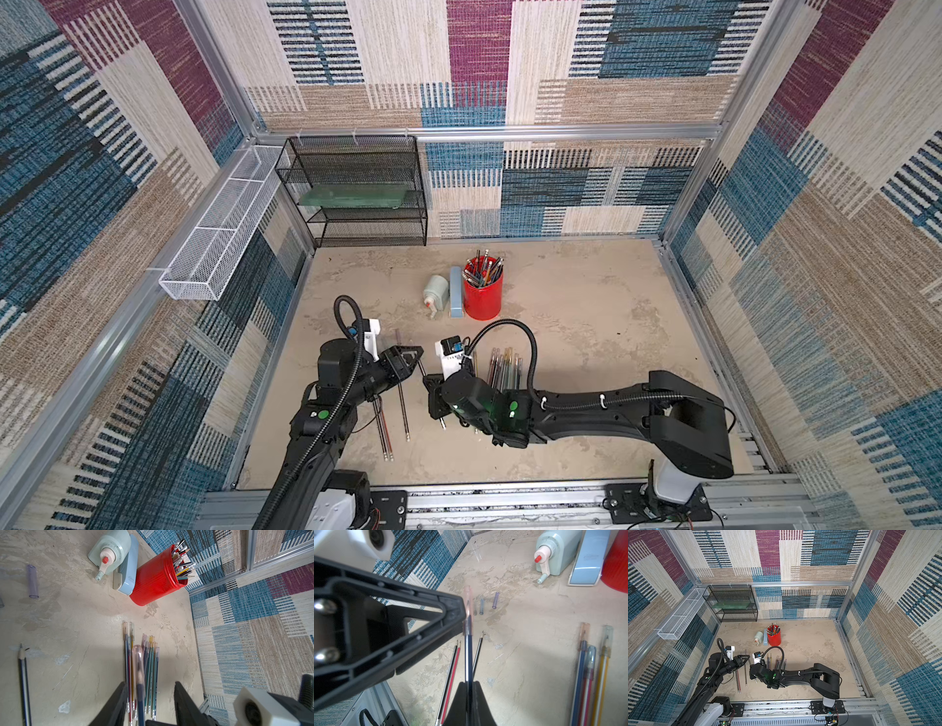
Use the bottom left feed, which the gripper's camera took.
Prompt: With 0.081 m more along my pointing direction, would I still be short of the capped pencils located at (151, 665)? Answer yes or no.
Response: yes

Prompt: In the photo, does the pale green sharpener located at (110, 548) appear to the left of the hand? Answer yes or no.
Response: yes

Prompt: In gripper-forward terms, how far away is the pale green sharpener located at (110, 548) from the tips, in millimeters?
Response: 190 mm

